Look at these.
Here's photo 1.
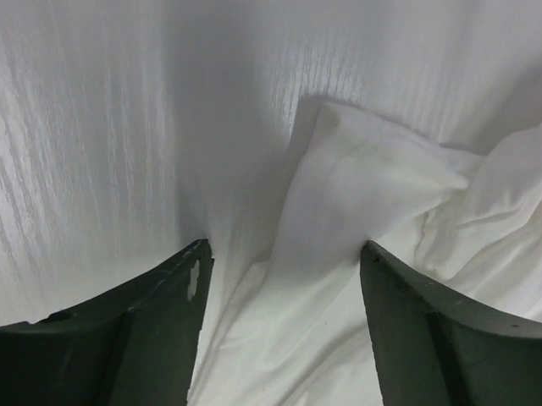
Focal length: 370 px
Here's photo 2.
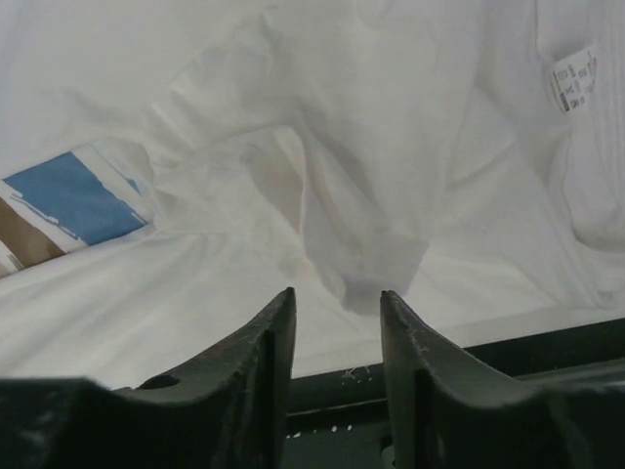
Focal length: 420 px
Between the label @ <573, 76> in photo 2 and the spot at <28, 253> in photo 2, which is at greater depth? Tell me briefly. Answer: The spot at <28, 253> in photo 2, it's more distant.
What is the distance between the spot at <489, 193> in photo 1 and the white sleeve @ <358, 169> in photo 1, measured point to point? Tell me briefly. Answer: roughly 5.9 centimetres
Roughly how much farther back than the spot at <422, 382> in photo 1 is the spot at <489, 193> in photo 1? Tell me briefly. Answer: by 7.4 centimetres
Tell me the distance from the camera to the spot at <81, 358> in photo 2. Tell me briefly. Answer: That's 28.7 centimetres.
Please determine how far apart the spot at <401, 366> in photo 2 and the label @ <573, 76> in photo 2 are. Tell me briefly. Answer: 16.3 centimetres or so.
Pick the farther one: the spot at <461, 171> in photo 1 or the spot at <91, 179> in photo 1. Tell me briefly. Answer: The spot at <461, 171> in photo 1 is more distant.
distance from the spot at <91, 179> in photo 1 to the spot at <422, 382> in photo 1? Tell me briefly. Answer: Approximately 11.7 centimetres.
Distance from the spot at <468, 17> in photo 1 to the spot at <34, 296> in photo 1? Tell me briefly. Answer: I'd say 19.6 centimetres.
